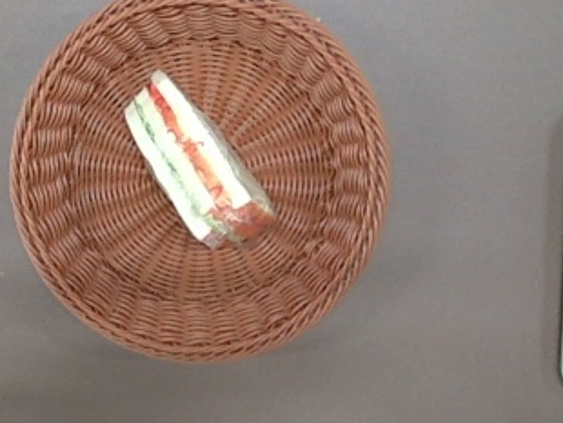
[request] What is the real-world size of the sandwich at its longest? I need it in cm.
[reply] I make the sandwich about 13.6 cm.
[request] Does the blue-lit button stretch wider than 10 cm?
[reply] No blue-lit button in view, so I can't say.
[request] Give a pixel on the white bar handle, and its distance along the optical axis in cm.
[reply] This photo doesn't show any white bar handle.
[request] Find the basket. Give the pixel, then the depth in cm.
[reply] column 69, row 211, 59.5 cm
